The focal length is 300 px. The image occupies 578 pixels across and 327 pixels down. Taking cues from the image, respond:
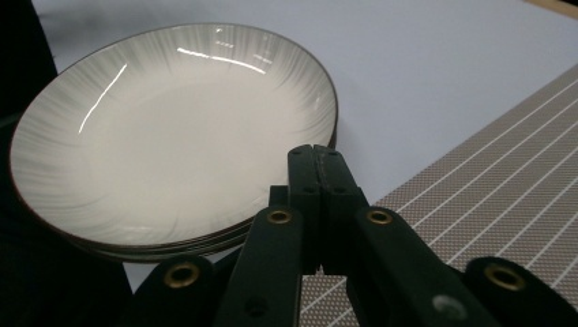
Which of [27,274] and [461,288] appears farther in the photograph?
[27,274]

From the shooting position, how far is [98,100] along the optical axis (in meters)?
0.217

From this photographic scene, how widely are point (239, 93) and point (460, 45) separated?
23.2cm

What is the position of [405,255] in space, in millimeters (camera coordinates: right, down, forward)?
(23, 18, 57)

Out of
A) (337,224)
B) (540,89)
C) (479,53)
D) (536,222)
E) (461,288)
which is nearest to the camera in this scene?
(461,288)

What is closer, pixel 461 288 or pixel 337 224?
pixel 461 288

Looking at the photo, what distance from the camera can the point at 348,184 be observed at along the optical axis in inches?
3.24

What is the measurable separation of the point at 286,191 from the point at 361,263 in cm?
3.3

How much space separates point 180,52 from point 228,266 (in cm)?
21.5

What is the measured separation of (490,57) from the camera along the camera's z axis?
0.285 m

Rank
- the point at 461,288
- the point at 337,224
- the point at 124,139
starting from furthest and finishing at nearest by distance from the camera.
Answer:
the point at 124,139 → the point at 337,224 → the point at 461,288

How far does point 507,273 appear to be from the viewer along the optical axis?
0.183ft

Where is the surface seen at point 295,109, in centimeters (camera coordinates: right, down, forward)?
(0.5, -3.7, 20.7)

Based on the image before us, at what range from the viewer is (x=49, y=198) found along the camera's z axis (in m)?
0.161

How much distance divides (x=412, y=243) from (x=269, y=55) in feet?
0.642

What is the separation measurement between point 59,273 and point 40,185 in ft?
0.304

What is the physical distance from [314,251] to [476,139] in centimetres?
19.5

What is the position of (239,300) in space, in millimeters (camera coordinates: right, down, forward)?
(-8, 22, 48)

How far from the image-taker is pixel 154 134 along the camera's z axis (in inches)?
8.34

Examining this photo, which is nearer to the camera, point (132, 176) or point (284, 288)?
point (284, 288)

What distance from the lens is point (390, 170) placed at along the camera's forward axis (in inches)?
7.91

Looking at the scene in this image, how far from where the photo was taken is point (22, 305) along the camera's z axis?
20.3 cm

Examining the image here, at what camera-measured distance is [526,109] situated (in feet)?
0.780
